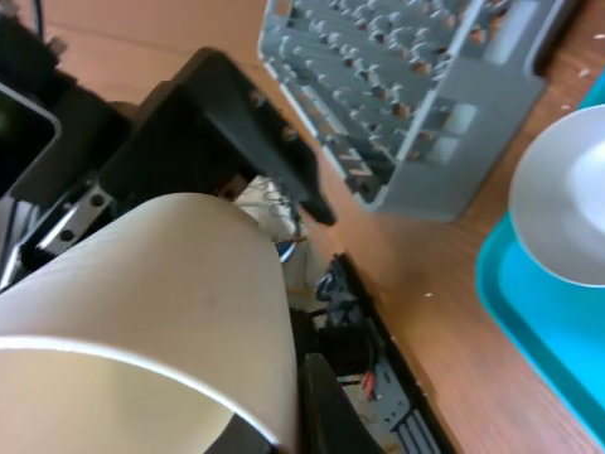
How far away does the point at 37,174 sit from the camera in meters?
0.152

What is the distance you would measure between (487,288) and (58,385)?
1.230 ft

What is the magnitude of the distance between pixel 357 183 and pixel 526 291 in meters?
0.193

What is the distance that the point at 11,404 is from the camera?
8.2 centimetres

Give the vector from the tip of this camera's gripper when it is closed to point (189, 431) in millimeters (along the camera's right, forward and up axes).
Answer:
(-26, 4, -15)

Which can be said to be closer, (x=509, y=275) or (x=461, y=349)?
(x=509, y=275)

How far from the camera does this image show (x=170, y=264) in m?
0.074

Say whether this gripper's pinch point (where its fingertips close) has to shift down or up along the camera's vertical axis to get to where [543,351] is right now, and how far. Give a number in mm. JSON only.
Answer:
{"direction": "down", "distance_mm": 69}

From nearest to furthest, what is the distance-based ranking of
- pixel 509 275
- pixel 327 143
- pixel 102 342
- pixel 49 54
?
pixel 102 342, pixel 49 54, pixel 509 275, pixel 327 143

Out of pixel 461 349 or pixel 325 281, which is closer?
pixel 461 349

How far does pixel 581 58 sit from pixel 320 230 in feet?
1.489

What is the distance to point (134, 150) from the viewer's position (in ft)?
0.513

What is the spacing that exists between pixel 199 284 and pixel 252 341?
0.045ft

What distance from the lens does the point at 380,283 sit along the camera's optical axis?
55.4cm

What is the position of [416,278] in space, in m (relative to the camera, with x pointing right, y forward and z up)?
(0.136, 0.491, -0.061)

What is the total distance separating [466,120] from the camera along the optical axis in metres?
0.359

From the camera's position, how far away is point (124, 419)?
0.098 metres

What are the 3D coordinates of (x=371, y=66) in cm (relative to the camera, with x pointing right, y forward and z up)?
(9.1, 53.9, 21.2)

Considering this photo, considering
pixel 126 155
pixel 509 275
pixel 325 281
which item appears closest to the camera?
pixel 126 155

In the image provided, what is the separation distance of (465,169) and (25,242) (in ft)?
1.180

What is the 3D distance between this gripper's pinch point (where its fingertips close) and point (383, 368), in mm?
445

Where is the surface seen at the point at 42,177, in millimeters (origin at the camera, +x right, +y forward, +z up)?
(-100, 154, 19)

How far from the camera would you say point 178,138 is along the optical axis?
6.52 inches

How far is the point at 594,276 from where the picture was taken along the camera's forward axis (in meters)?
0.282

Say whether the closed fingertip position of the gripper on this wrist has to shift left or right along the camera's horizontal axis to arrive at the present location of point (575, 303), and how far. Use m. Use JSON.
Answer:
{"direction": "right", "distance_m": 0.217}

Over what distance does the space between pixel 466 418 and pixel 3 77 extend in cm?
45.8
